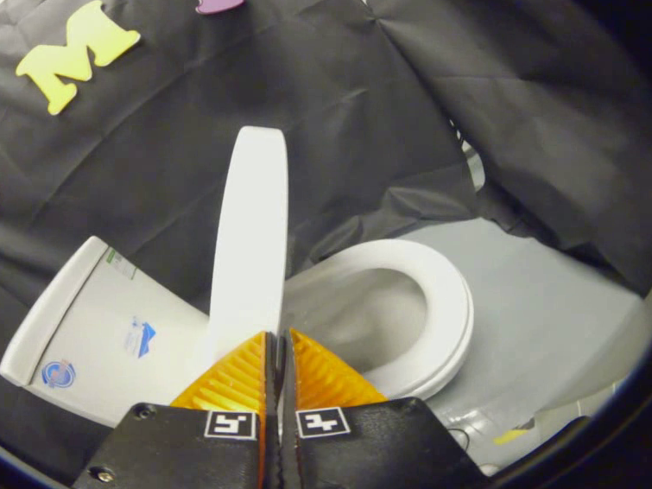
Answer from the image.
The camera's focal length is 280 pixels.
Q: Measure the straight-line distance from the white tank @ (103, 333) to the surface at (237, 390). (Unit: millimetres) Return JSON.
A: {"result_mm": 352}
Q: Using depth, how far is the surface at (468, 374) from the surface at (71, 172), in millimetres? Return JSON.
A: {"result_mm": 1358}
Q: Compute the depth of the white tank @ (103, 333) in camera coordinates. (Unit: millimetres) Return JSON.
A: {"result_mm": 284}
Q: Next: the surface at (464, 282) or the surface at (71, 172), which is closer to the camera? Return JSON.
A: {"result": "surface at (464, 282)"}
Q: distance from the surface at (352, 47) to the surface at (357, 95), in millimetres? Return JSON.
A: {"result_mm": 198}
